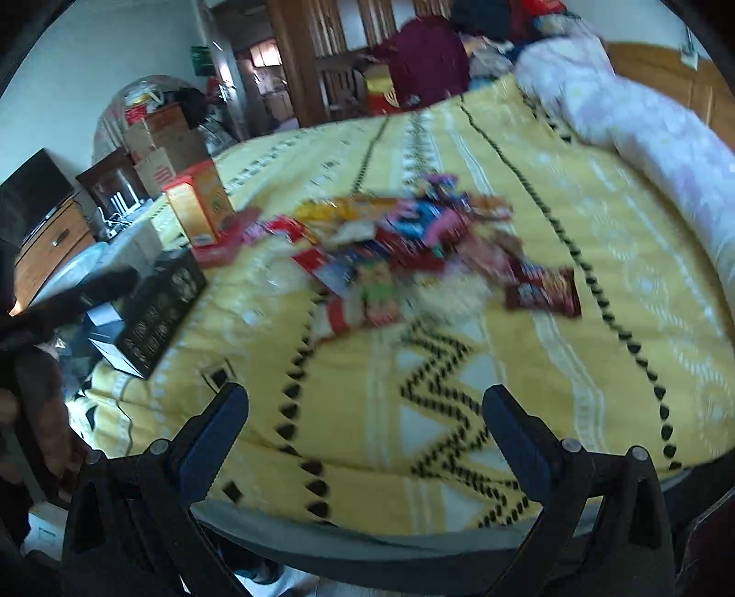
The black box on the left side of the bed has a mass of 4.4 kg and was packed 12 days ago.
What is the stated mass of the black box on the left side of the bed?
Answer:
4.4 kg
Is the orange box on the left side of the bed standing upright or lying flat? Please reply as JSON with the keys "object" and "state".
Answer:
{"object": "orange box", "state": "upright"}
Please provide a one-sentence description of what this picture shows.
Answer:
Two dark gripper jaws are seen in front of a bed with a yellow patterned cover, on which a pile of colourful packets lies near several boxes, with household belongings in the background.
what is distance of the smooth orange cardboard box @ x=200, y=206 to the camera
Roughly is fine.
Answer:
roughly 38 centimetres
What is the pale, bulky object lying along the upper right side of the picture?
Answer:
A quilt
